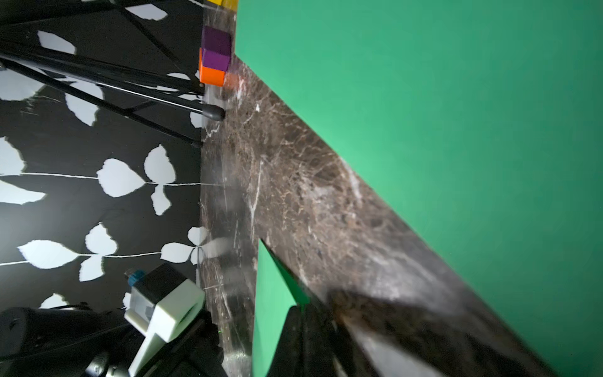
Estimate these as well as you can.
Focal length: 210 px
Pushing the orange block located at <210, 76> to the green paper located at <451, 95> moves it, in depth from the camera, closer
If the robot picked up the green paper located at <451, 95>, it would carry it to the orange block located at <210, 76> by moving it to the left in the frame.
